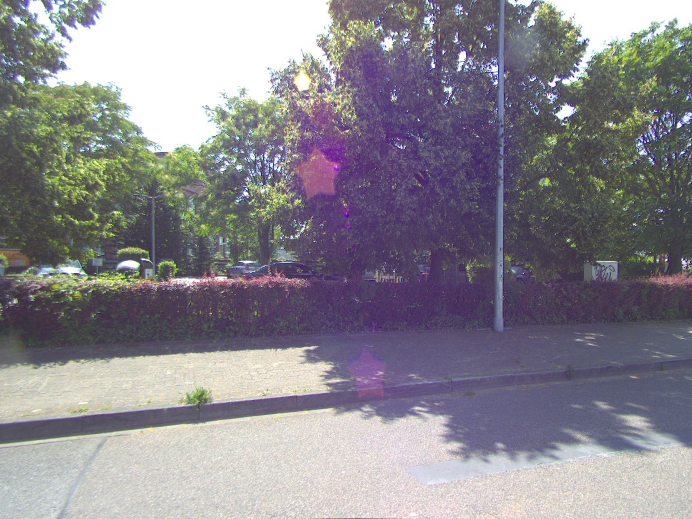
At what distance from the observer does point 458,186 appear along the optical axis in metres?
8.75

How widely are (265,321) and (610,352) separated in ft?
19.9

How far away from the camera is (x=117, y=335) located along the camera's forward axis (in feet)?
22.6

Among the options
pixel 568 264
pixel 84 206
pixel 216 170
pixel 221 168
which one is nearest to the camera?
pixel 84 206

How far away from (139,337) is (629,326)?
10.7 meters

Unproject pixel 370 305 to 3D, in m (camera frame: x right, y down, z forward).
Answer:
(0.48, 0.87, 8.37)

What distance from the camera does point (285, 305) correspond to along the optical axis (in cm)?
781

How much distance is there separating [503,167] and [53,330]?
9851 mm

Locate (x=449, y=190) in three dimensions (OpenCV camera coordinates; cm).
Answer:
(220, -140, 897)

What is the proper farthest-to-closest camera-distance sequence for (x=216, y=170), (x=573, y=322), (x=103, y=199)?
(x=103, y=199)
(x=216, y=170)
(x=573, y=322)

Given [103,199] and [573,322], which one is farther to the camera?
[103,199]

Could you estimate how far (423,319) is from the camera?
8.79m

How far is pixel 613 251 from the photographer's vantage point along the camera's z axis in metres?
21.4

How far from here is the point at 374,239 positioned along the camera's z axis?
9422mm

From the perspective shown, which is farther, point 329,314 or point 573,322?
point 573,322

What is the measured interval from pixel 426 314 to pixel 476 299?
1254 mm

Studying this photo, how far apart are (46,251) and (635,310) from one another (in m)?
14.1

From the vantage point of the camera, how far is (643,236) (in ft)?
59.7

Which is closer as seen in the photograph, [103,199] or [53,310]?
[53,310]

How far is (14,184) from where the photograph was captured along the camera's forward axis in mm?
7763

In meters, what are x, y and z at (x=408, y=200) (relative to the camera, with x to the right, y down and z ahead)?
(1.24, -1.13, 8.42)

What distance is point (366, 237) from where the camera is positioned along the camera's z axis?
356 inches

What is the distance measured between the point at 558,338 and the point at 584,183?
427cm
